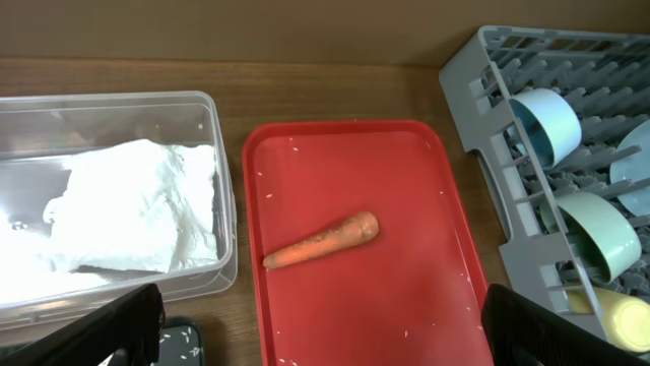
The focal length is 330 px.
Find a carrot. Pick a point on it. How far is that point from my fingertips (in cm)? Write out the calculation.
Where the fingertips would meet: pixel (322, 300), depth ~ 9.5 cm
Carrot: pixel (358, 230), depth ~ 39.7 cm
Forward = object depth - fingertip depth = 39.7 - 9.5 = 30.2 cm
Right of the fingertips ~ 4.0 cm
Down from the fingertips ~ 2.2 cm
Distance = sqrt(forward**2 + right**2 + down**2) = sqrt(30.2**2 + 4.0**2 + 2.2**2) = 30.5 cm
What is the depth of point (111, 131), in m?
0.360
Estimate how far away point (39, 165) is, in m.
0.369
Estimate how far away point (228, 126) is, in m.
0.450
